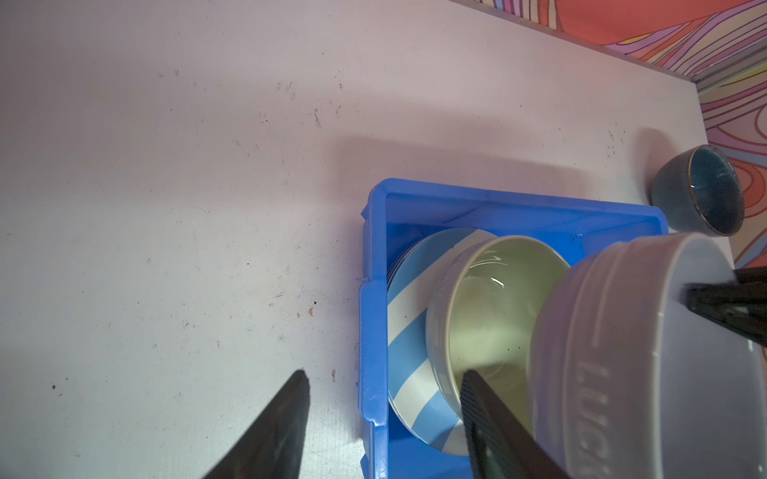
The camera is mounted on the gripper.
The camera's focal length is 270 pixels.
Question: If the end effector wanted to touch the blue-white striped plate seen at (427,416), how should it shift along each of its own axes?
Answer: Right: 0.039 meters, down: 0.156 meters, forward: 0.085 meters

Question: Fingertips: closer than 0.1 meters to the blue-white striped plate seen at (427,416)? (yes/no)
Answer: No

